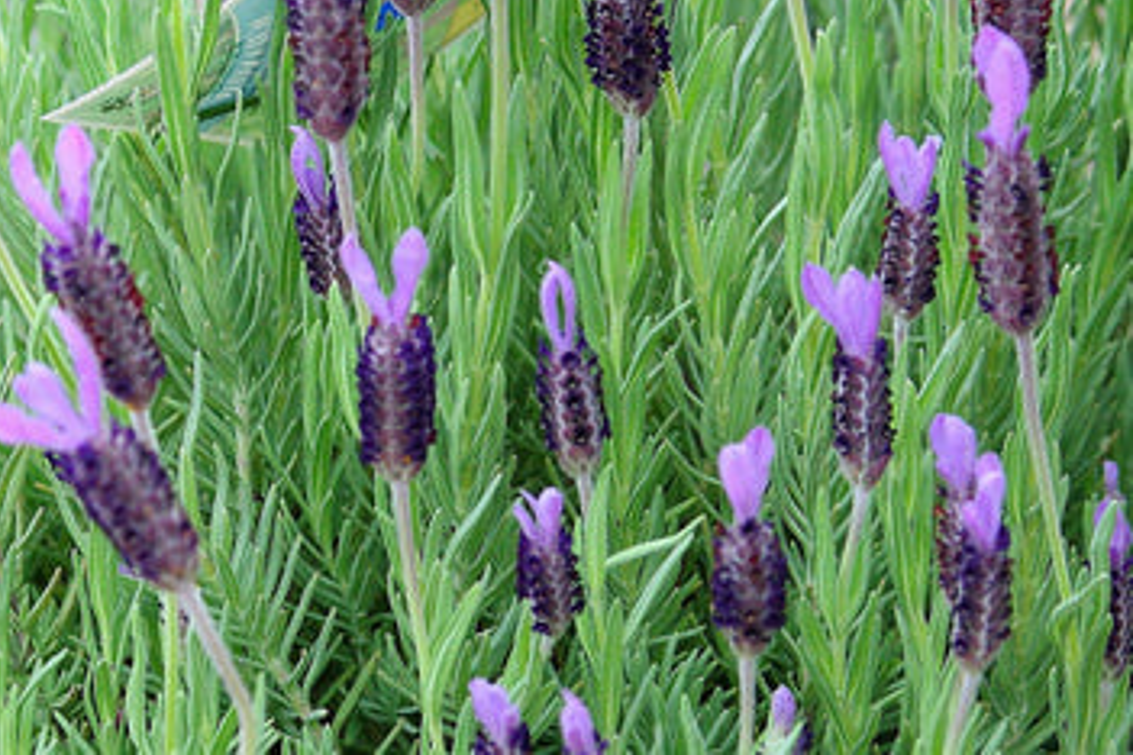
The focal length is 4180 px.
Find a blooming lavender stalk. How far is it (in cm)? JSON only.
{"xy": [857, 388], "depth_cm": 51.0}
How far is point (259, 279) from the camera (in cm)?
58.3
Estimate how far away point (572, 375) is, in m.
0.53
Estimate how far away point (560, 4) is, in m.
0.57
